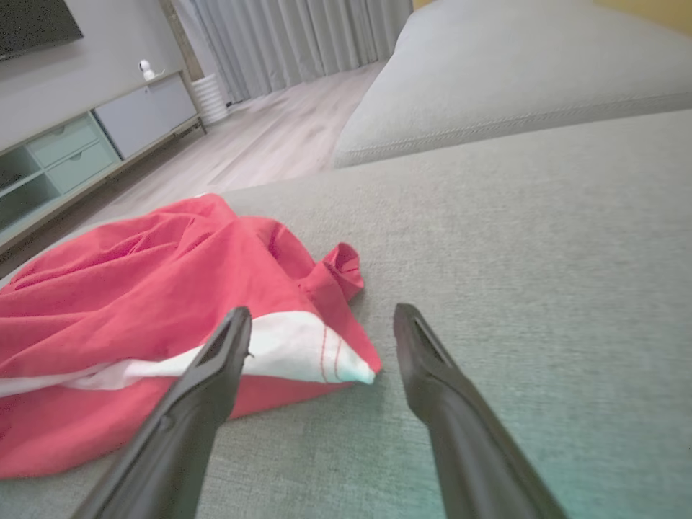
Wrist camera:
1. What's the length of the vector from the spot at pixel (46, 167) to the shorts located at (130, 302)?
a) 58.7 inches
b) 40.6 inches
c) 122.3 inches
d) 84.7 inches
d
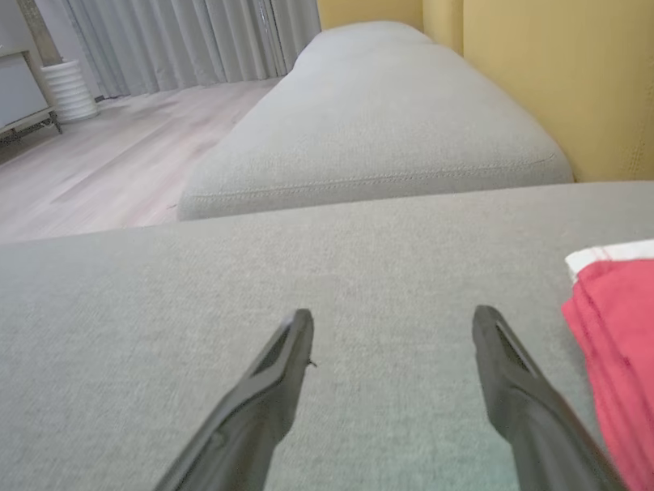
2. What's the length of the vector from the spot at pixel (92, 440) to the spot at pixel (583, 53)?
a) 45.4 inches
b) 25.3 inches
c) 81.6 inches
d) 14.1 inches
b
